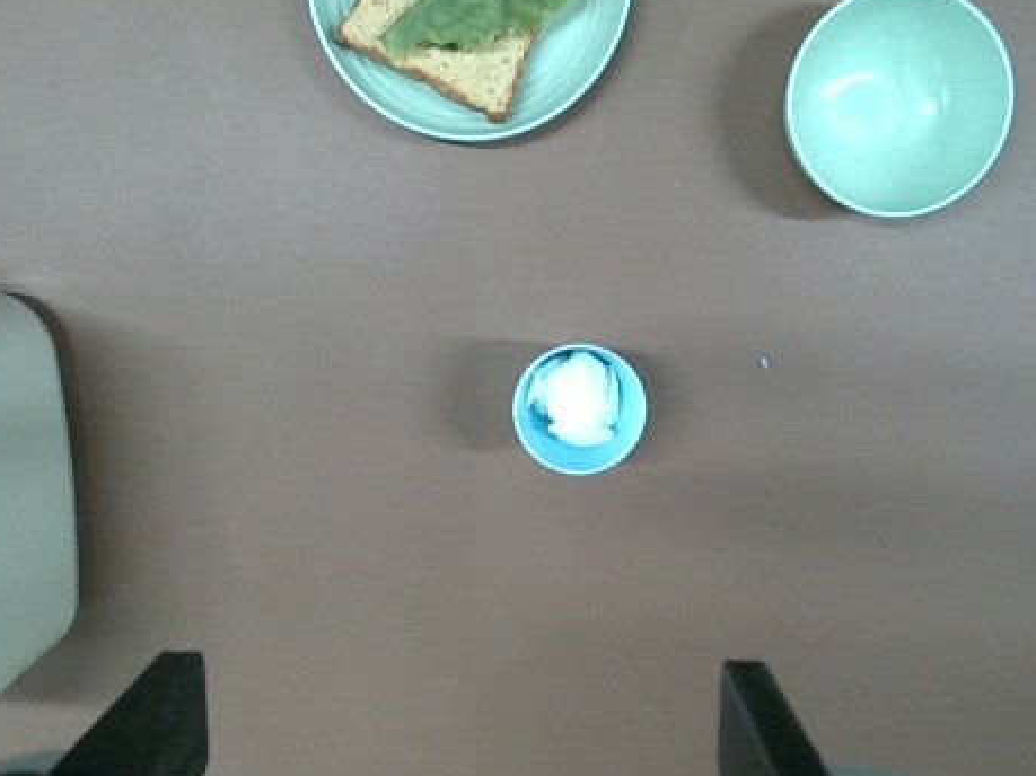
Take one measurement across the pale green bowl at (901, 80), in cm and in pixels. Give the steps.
Real size ~ 13.2 cm
Edge pixels: (786, 99), (1012, 99)
Size in pixels = 1012 - 786 = 226 px
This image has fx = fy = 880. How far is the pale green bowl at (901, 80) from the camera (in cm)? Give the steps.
Distance = focal length * real size / size in pixels = 880 * 13.2 / 226 = 51.4 cm
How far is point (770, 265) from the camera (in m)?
0.581
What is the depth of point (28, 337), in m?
0.542
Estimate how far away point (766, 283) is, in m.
0.582
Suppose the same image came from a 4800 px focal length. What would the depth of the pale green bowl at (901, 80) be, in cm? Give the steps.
Distance = focal length * real size / size in pixels = 4800 * 13.2 / 226 = 280.4 cm
